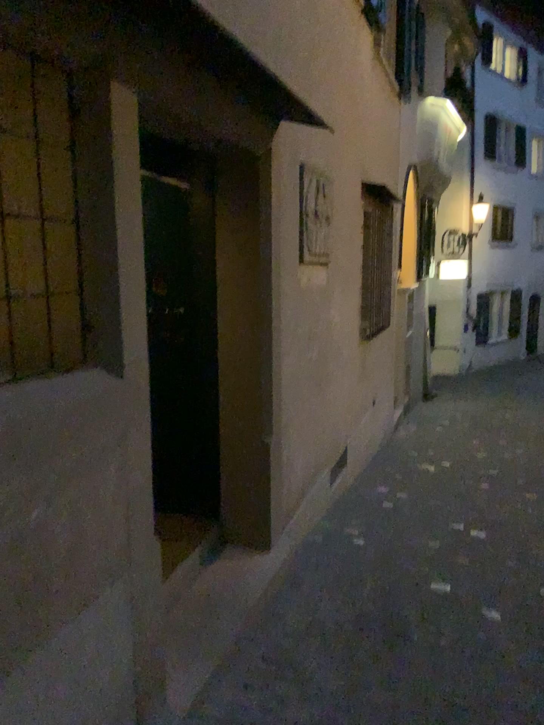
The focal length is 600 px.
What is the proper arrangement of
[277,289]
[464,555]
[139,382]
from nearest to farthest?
[139,382]
[277,289]
[464,555]

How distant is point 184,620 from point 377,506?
2.54 meters

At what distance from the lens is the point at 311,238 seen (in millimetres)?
3900

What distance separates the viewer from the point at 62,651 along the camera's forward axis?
161cm

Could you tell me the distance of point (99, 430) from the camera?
1733 millimetres

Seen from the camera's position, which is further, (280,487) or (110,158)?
(280,487)

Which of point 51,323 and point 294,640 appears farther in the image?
point 294,640

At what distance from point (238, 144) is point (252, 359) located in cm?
110

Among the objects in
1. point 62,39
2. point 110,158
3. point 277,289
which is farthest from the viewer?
point 277,289

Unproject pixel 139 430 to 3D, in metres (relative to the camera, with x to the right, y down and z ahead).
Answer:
(-0.42, 0.24, 1.93)

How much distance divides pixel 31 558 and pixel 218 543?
1942 mm

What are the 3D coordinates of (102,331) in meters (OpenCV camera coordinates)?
(-0.50, -0.07, 1.77)

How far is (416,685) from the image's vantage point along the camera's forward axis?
246cm

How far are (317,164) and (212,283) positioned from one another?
130 cm

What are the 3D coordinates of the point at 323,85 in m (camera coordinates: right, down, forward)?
(0.36, -1.84, 4.12)

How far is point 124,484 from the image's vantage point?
1875mm

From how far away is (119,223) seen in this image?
5.73 feet

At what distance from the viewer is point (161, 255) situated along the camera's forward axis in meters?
3.25

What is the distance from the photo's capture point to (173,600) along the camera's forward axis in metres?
2.89

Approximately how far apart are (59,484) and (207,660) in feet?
4.33

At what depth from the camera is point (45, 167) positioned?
1.73 metres

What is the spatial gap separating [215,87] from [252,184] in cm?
78

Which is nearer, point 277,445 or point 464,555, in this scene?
point 277,445
